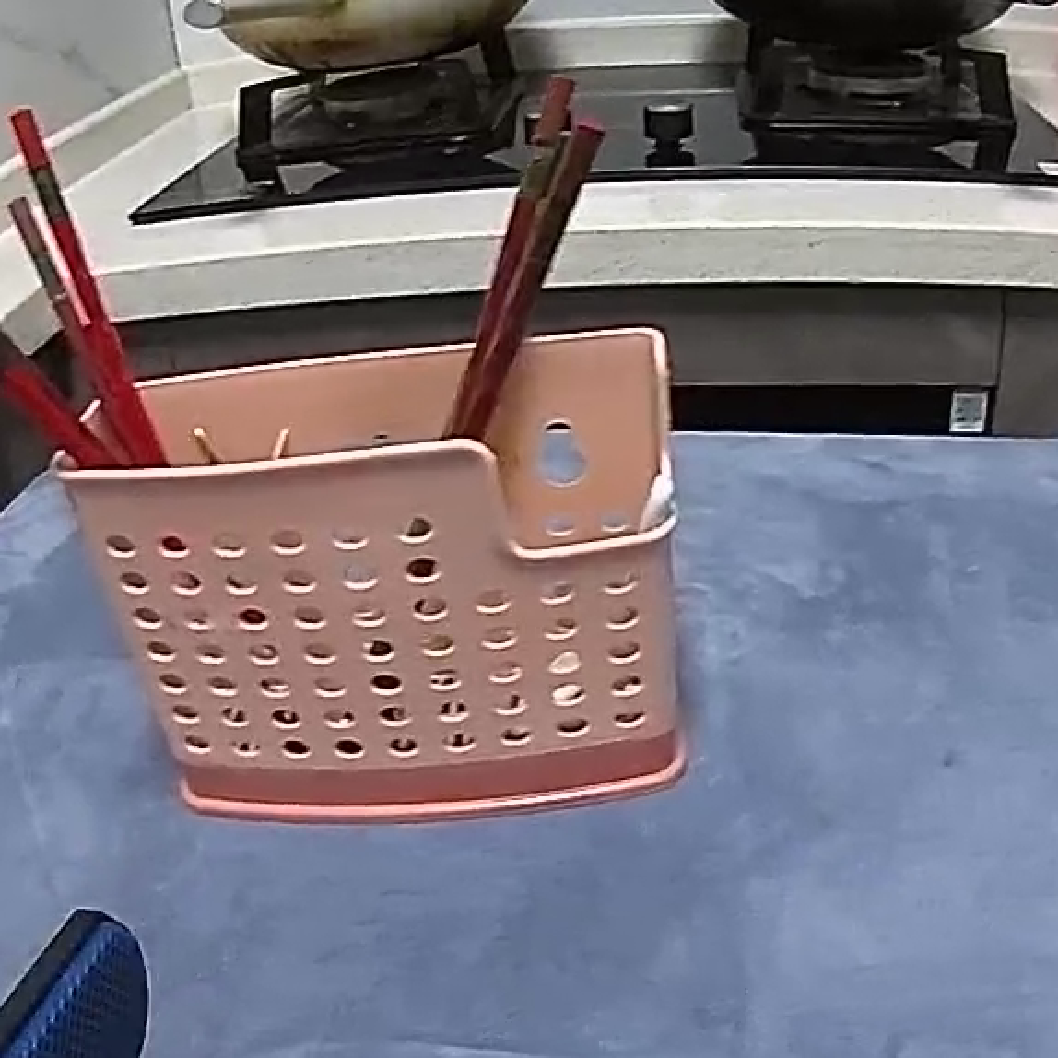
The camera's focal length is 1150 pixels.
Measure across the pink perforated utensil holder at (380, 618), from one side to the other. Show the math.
Actual size ≈ 16.0 cm
Edge pixels: (357, 356), (401, 821)
Size in the image = √((401 - 357)² + (821 - 356)²) = 467 px
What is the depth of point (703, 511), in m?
0.529
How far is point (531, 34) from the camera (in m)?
1.139
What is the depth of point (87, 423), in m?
0.313
